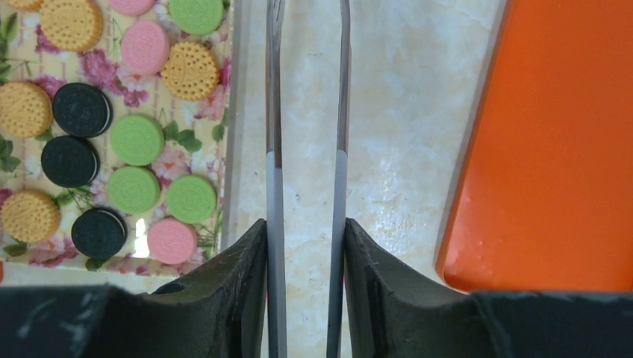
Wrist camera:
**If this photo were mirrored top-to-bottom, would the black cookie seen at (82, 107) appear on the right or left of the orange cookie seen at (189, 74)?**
left

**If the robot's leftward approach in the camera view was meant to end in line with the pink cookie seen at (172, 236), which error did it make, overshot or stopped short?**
stopped short

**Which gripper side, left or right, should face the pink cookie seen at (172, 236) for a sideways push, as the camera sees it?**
left

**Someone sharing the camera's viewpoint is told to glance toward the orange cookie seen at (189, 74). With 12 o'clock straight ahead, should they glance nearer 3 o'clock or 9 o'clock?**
9 o'clock

